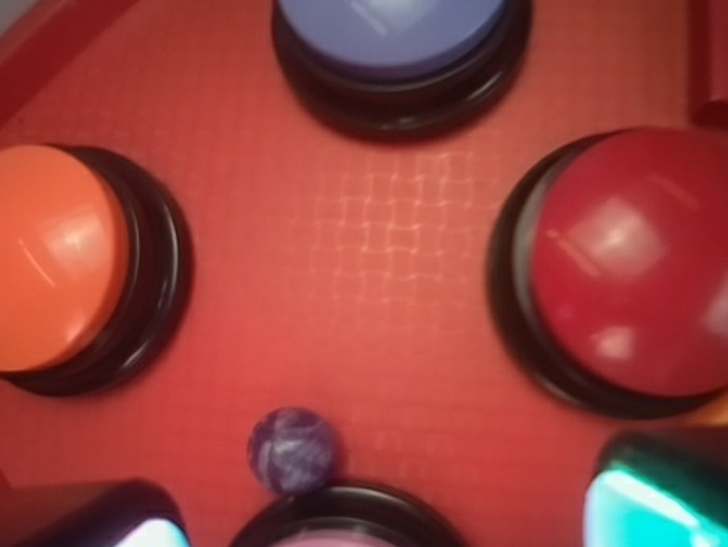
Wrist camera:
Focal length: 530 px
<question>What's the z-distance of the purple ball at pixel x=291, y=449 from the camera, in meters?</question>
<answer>0.143m</answer>
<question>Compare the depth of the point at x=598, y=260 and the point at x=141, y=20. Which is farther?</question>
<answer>the point at x=141, y=20</answer>
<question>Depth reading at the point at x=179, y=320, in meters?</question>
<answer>0.179m</answer>
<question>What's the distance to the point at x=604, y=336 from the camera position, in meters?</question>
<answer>0.128m</answer>
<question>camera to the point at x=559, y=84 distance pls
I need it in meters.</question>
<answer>0.174m</answer>
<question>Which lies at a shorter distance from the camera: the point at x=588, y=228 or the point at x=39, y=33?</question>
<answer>the point at x=588, y=228</answer>
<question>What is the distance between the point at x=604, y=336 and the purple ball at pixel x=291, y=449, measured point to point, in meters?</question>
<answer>0.087m</answer>
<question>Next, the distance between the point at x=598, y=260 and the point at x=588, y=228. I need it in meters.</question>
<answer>0.009m</answer>
